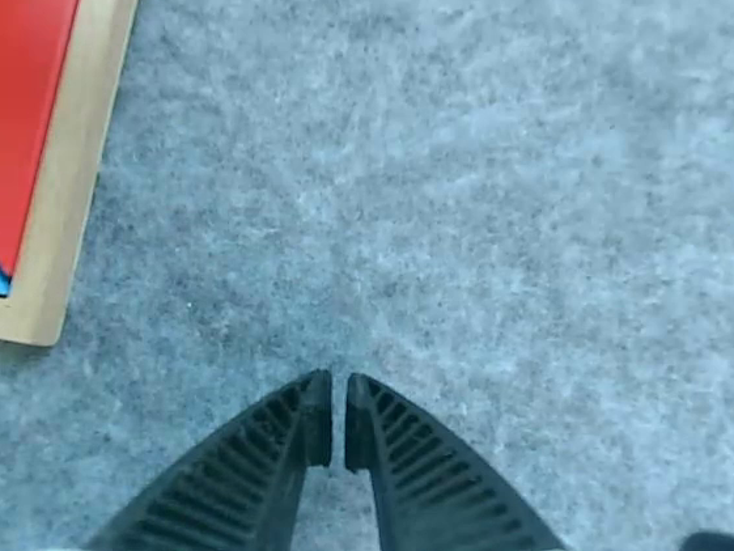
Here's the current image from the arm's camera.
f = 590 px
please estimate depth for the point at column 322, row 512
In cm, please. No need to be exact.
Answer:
13 cm
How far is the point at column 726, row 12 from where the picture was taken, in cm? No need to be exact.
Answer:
14 cm
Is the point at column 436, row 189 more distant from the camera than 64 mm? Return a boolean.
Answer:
True
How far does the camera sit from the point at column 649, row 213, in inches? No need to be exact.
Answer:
5 in
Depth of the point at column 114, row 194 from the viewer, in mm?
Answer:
148 mm
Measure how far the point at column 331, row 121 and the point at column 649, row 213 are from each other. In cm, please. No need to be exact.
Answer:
8 cm
